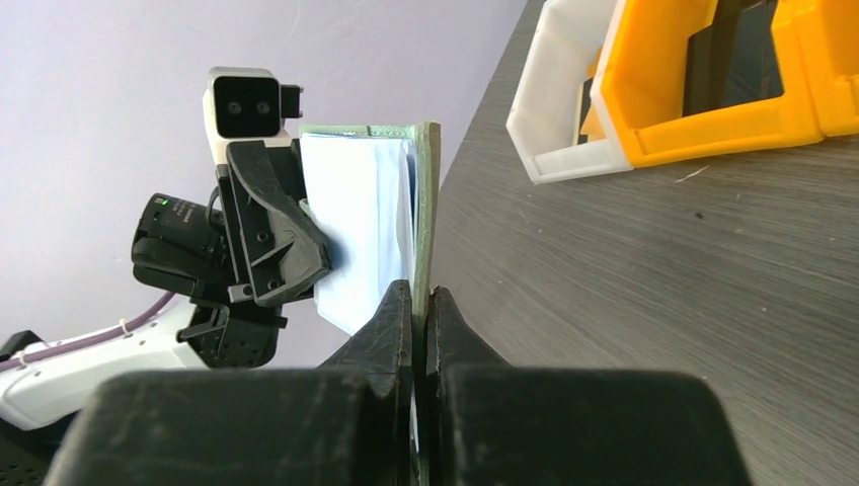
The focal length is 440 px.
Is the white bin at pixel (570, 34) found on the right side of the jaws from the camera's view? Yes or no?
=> yes
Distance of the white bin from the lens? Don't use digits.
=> four hundred forty-one millimetres
